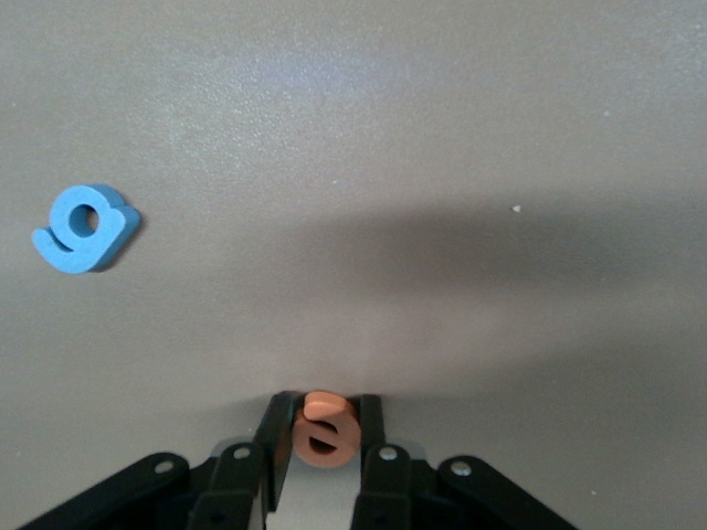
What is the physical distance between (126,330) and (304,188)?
0.088m

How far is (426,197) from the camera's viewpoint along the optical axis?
0.141 metres

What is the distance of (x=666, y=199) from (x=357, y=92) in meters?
0.104

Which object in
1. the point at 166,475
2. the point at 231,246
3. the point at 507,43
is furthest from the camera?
the point at 231,246

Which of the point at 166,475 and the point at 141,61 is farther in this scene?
the point at 141,61

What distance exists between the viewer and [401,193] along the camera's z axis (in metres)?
0.142

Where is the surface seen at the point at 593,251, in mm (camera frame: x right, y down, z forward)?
(78, -5, 139)

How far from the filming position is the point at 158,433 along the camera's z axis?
169 millimetres

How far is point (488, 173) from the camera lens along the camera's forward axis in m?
0.138

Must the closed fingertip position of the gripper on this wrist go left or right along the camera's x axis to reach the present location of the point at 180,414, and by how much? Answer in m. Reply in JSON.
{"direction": "left", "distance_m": 0.058}

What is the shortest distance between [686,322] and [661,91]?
75mm

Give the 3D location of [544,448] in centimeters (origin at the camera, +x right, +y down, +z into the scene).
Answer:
(6.8, 6.6, 15.5)

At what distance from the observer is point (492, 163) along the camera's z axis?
0.450 ft

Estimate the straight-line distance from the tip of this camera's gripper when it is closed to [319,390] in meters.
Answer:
0.015

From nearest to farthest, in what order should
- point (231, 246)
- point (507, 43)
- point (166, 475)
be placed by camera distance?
point (166, 475)
point (507, 43)
point (231, 246)

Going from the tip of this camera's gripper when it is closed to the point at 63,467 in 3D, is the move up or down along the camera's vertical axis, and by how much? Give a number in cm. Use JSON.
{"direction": "down", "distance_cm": 2.4}

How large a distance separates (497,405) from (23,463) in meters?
0.194

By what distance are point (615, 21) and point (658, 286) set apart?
84mm

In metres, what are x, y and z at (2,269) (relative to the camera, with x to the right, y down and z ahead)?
(-0.134, 0.001, 0.161)

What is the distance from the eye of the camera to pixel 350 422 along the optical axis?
5.89 inches

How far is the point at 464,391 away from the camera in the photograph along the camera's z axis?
0.153 meters

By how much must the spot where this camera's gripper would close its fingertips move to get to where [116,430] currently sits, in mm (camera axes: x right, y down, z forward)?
(-85, 6, 6)

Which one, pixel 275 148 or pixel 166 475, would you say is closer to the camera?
pixel 166 475

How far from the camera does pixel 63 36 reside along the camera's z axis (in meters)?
0.142

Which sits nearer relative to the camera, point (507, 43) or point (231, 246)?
point (507, 43)

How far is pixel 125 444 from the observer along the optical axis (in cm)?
17.1
